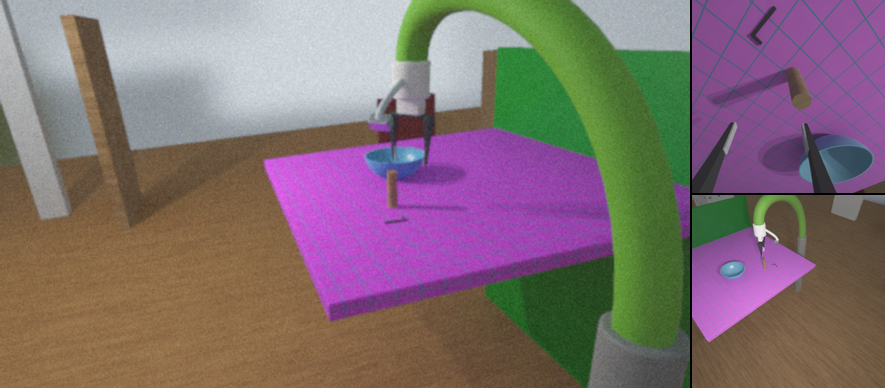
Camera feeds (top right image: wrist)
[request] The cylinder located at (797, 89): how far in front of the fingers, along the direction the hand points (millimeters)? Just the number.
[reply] 31
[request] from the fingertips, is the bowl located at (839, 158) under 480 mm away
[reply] Yes.
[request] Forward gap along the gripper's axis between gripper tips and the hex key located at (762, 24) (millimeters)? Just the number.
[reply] 97
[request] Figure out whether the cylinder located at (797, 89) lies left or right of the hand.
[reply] right
